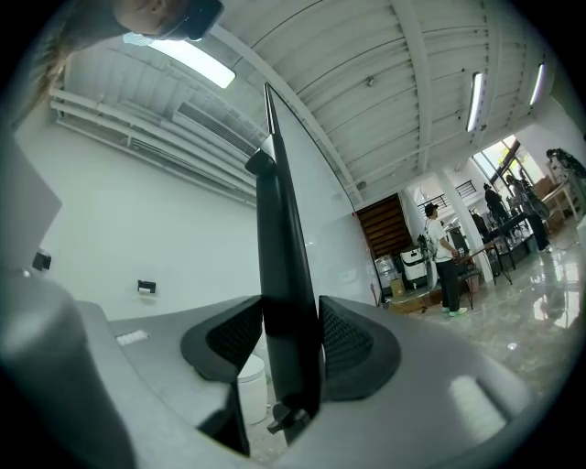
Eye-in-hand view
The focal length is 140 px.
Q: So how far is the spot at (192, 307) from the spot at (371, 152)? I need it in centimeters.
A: 329.6 cm
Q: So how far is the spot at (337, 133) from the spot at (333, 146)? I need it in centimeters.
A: 20.0 cm
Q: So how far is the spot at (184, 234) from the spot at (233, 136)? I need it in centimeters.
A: 129.7 cm
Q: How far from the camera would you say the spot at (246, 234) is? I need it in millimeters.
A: 2091 mm
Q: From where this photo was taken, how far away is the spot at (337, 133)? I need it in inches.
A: 65.3 in
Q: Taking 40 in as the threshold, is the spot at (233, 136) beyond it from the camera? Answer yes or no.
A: yes
